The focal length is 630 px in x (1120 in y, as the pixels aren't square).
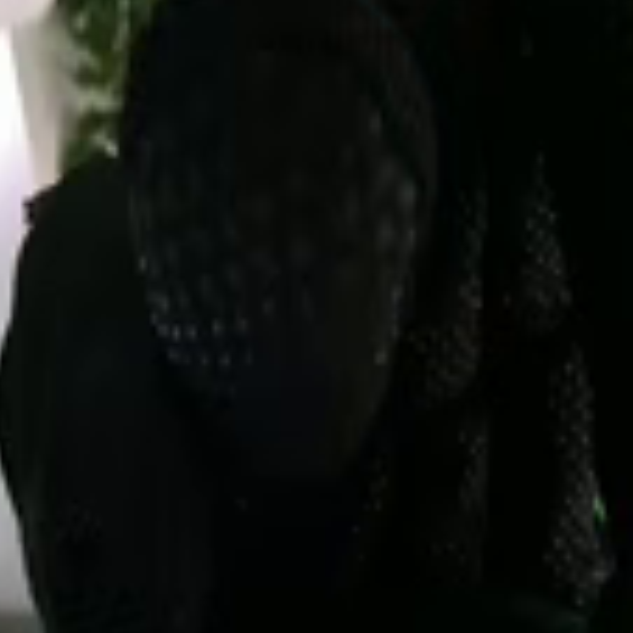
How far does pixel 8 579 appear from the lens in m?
3.130

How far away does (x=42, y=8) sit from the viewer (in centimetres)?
240.6

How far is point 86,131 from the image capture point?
2756 millimetres

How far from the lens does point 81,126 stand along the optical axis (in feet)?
9.008
